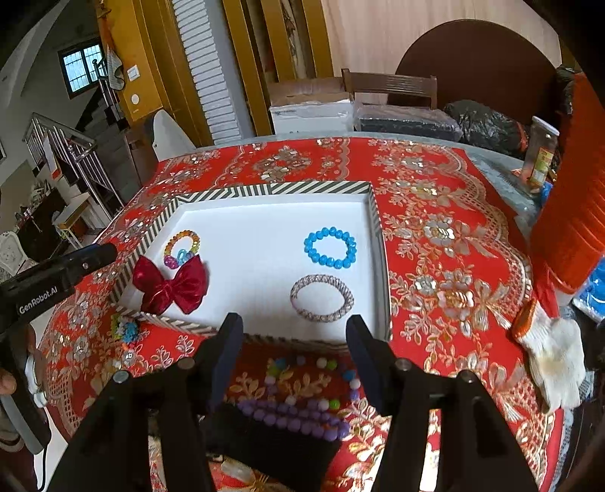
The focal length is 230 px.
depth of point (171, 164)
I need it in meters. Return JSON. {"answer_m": 0.60}
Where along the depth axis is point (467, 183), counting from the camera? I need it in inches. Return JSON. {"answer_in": 13}
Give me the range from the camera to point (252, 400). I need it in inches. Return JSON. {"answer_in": 6}
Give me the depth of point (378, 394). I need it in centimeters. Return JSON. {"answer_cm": 7}
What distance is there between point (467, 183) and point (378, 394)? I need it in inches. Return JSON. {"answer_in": 17}
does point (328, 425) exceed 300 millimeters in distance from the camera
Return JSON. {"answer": false}
